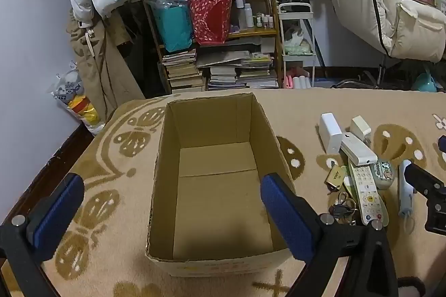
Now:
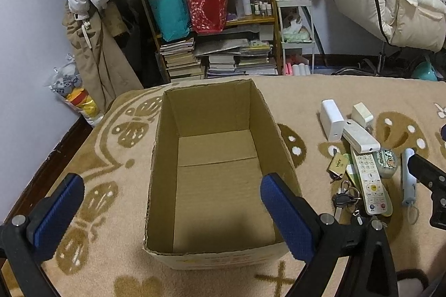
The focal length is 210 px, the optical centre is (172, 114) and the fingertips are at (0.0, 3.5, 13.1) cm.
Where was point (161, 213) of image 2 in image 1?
[163, 221]
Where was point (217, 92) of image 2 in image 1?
[219, 105]
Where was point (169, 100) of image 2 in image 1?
[172, 111]
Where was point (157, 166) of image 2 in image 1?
[160, 176]
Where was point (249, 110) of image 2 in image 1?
[250, 123]
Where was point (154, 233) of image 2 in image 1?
[156, 241]
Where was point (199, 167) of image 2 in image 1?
[200, 177]
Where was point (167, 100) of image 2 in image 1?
[170, 111]
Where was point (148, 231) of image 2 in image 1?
[150, 238]
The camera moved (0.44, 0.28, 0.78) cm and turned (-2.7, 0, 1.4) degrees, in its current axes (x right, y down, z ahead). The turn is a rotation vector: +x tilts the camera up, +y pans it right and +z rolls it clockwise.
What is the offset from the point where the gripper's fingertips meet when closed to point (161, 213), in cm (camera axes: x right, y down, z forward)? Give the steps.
In image 1: (163, 221)
Lens distortion: too large to triangulate
Estimated depth ≈ 21.5 cm
Right of the camera ≈ -1.2 cm
Down from the camera ≈ 11.0 cm
Offset = (right, down, depth) - fingertips = (-1.2, 11.0, 21.5) - (0.0, 3.5, 13.1) = (-1.2, 7.5, 8.4) cm
Between the fingers? no
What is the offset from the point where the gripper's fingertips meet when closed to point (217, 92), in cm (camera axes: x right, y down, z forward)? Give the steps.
In image 1: (219, 105)
Lens distortion: small
Corrected for the turn = (219, 105) rotated by (2.7, 0, -1.4) degrees = (219, 94)
Parallax in x = 219 - 217 = 2 px, too small to triangulate
Estimated depth ≈ 32.3 cm
Right of the camera ≈ 7.2 cm
Down from the camera ≈ -3.5 cm
Offset = (right, down, depth) - fingertips = (7.2, -3.5, 32.3) - (0.0, 3.5, 13.1) = (7.2, -7.0, 19.2) cm
Between the fingers? no
